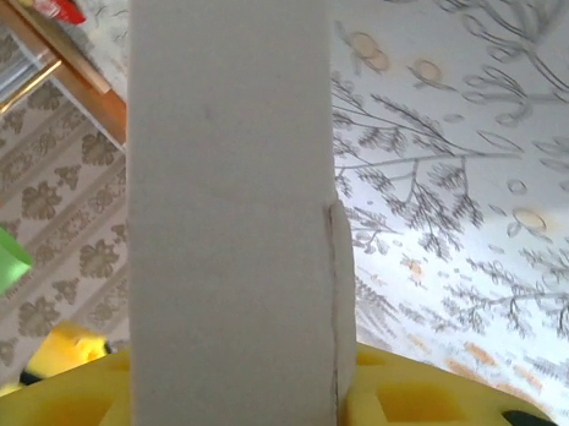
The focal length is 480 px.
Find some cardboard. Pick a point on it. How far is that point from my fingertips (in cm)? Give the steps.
Where the fingertips would meet: pixel (244, 359), depth ≈ 9.3 cm
Cardboard: pixel (241, 311), depth ≈ 6.0 cm
Ahead = object depth - fingertip depth = 6.0 - 9.3 = -3.3 cm
Right of the fingertips ≈ -0.1 cm
Down from the fingertips ≈ -1.9 cm
Straight-line distance = √(ahead² + right² + down²) = √((-3.3)² + (-0.1)² + (-1.9)²) = 3.8 cm
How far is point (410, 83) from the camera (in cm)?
13.2
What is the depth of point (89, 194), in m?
0.838
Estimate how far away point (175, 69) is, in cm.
6.0
